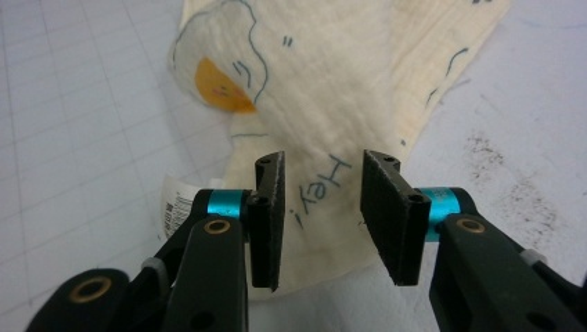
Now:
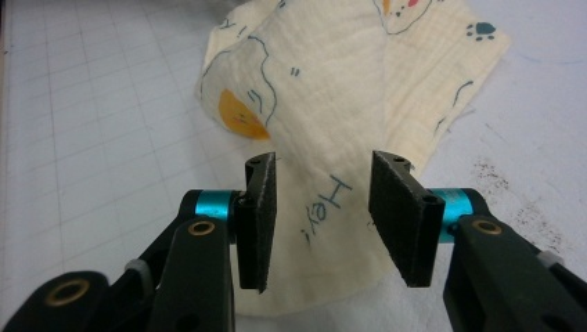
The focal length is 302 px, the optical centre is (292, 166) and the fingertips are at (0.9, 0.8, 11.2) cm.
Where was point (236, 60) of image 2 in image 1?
[217, 24]
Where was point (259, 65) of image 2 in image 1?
[246, 33]
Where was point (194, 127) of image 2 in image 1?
[166, 102]
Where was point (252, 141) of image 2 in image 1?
[233, 115]
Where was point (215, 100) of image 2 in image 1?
[191, 70]
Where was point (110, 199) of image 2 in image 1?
[75, 184]
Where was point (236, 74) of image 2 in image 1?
[217, 41]
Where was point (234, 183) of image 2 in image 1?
[211, 163]
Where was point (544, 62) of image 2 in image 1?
[544, 27]
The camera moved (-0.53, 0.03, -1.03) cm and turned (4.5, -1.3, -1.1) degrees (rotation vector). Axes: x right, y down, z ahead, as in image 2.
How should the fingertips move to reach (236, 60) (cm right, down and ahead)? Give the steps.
Same point in image 1: (217, 24)
Lens distortion: small
Without the rotation = (217, 24) rotated by (-4.5, 1.3, 1.1) degrees = (229, 51)
Parallax in y = 51 - 60 = -9 px, too small to triangulate
Depth ≈ 13.9 cm
Right of the camera = (x - centre x) × depth / focal length = (236 - 292) × 13.9 / 302 = -2.6 cm
Down from the camera = (y - centre y) × depth / focal length = (60 - 166) × 13.9 / 302 = -4.9 cm
Offset = (right, down, depth) - fingertips = (-2.6, -4.9, 13.9) - (0.9, 0.8, 11.2) = (-3.5, -5.7, 2.7) cm
Would closing now pinch that exact spot? no
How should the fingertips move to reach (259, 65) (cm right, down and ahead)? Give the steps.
Same point in image 1: (246, 33)
Lens distortion: small
Without the rotation = (246, 33) rotated by (-4.5, 1.3, 1.1) degrees = (257, 60)
Parallax in y = 60 - 65 = -5 px, too small to triangulate
Depth ≈ 13.3 cm
Right of the camera = (x - centre x) × depth / focal length = (259 - 292) × 13.3 / 302 = -1.5 cm
Down from the camera = (y - centre y) × depth / focal length = (65 - 166) × 13.3 / 302 = -4.4 cm
Offset = (right, down, depth) - fingertips = (-1.5, -4.4, 13.3) - (0.9, 0.8, 11.2) = (-2.4, -5.2, 2.1) cm
Would closing now pinch that exact spot? no
